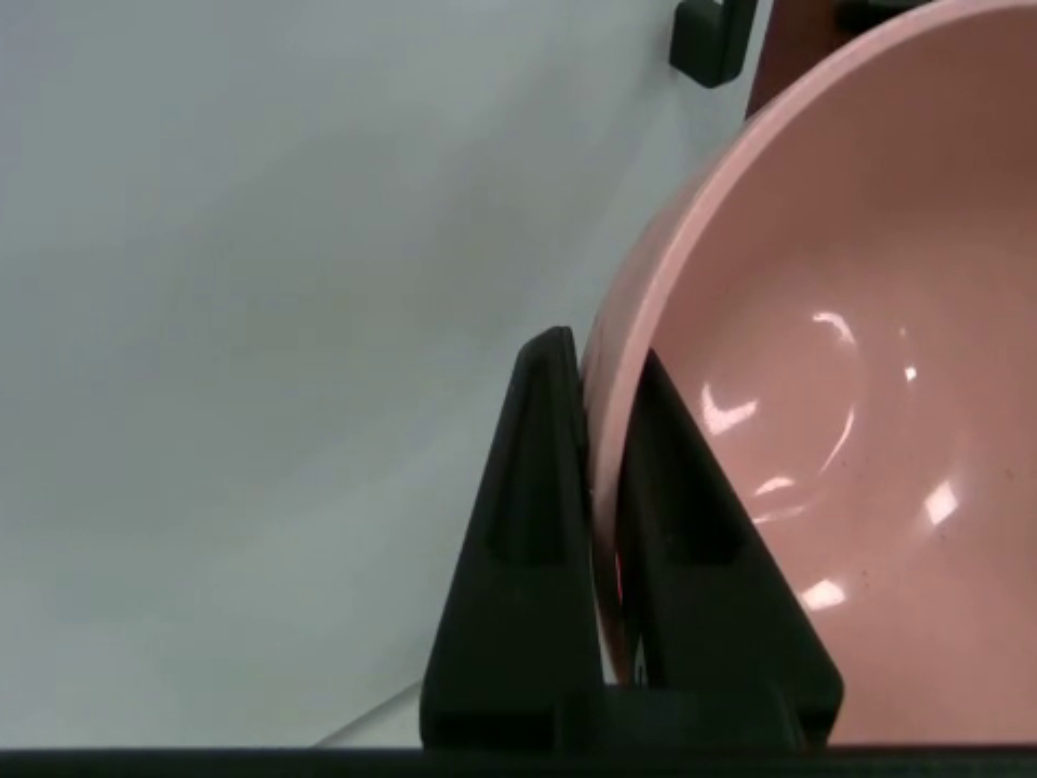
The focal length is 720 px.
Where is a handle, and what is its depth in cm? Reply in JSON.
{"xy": [709, 35], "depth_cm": 20.8}
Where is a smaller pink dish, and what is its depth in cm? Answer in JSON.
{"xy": [921, 294], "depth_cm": 15.9}
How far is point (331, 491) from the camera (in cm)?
28.6
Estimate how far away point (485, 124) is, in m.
0.202
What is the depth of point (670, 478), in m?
0.092
